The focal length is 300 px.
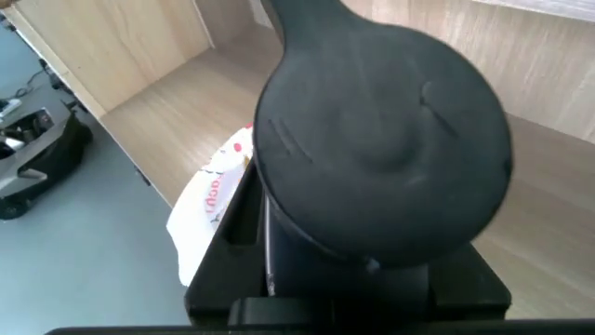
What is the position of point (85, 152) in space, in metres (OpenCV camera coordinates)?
(-1.222, -0.084, 1.752)

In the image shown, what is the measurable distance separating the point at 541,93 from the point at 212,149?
519 mm

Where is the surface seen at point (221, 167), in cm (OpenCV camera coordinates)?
(-8.6, 0.1, 35.2)

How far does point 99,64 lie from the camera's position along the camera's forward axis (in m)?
0.64

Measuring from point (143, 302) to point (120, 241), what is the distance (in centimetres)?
32.8

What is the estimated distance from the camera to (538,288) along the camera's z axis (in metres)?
0.34

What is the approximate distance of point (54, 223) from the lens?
4.744 ft

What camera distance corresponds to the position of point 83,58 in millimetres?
613

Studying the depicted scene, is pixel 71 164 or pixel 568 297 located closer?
pixel 568 297

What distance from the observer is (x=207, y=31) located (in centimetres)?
72.3

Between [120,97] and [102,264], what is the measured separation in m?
0.91

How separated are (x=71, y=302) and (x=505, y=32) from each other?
1573mm

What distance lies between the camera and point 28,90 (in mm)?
2163

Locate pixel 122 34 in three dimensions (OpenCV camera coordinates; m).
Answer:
(-0.366, -0.277, 0.633)

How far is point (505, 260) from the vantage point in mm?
368

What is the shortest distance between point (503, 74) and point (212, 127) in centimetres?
50.4

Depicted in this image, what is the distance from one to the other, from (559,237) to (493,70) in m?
0.23

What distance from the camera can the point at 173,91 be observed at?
73.8cm

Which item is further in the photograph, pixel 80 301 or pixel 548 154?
pixel 80 301

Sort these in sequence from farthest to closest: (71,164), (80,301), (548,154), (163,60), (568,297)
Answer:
(71,164) → (80,301) → (163,60) → (548,154) → (568,297)

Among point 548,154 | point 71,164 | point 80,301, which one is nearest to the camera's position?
point 548,154

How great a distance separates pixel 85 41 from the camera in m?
0.60

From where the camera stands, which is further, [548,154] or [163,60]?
[163,60]
